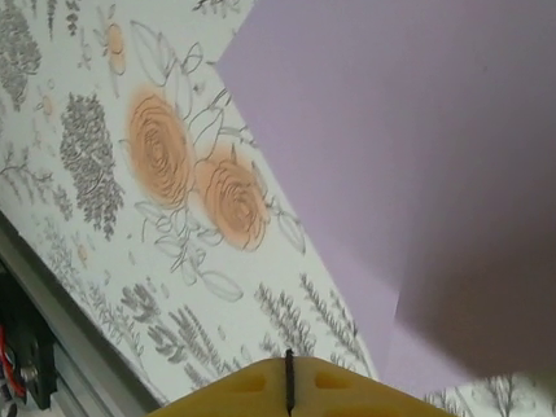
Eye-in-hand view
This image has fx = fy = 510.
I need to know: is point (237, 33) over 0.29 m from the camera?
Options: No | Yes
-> No
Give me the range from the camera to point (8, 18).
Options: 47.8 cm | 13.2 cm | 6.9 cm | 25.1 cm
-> 25.1 cm
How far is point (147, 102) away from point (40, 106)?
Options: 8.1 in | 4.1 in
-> 4.1 in
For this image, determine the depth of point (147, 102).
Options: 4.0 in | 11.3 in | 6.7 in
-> 6.7 in
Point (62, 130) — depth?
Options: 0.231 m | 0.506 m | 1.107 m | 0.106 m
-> 0.231 m
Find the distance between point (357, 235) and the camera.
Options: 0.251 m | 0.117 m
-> 0.117 m
